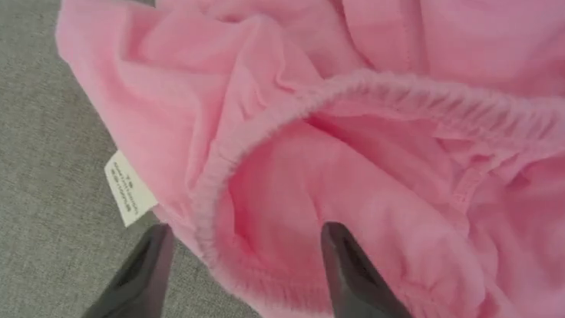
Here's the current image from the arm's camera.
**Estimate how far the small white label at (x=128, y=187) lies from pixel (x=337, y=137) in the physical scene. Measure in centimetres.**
roughly 9.8 centimetres

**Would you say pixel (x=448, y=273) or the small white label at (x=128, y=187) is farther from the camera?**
That's the small white label at (x=128, y=187).

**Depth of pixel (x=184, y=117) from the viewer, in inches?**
4.8 inches, roughly.

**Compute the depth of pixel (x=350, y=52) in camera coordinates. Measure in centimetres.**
It's 13.5 centimetres away.

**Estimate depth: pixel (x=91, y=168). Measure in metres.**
It's about 0.175 metres away.

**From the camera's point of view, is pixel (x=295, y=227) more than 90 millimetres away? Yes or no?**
Yes.

